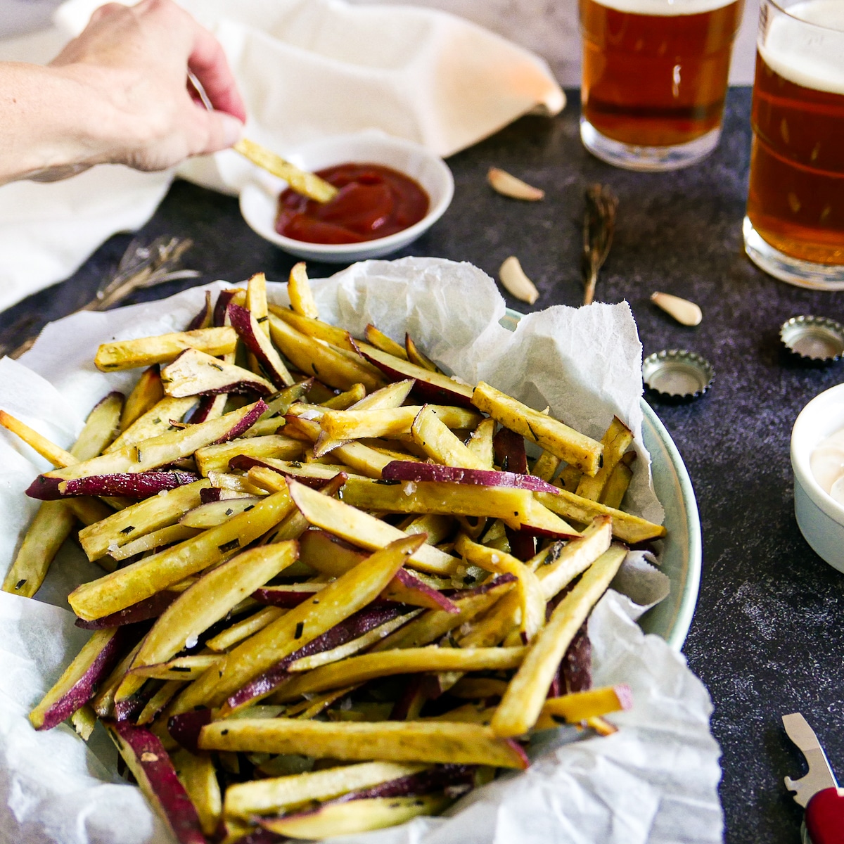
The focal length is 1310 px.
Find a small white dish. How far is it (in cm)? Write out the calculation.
Pixel: (345, 152)
Edge pixels: (240, 212), (450, 173)
Size in the image = sqrt((450 - 240)^2 + (212 - 173)^2) = 214 px
Physical size: about 9.8 cm
Depth = focal length * physical size / size in the image = 1310 * 9.8 / 214 = 60.0 cm
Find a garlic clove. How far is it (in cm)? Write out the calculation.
Pixel: (512, 186)
Edge pixels: (486, 174), (541, 198)
Size in the image = sqrt((541 - 486)^2 + (198 - 174)^2) = 60 px
Physical size: about 2.9 cm
Depth = focal length * physical size / size in the image = 1310 * 2.9 / 60 = 63.3 cm
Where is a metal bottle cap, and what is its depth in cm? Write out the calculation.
Pixel: (676, 375)
Edge pixels: (641, 371), (714, 378)
Size in the image = sqrt((714 - 641)^2 + (378 - 371)^2) = 73 px
Physical size: about 3.0 cm
Depth = focal length * physical size / size in the image = 1310 * 3.0 / 73 = 53.8 cm
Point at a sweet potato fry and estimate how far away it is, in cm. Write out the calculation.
Pixel: (366, 741)
Edge pixels: (202, 733), (523, 751)
Size in the image = sqrt((523 - 202)^2 + (751 - 733)^2) = 322 px
Physical size: about 9.2 cm
Depth = focal length * physical size / size in the image = 1310 * 9.2 / 322 = 37.4 cm
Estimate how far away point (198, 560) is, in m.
0.412
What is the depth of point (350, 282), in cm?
50.4
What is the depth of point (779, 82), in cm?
52.0
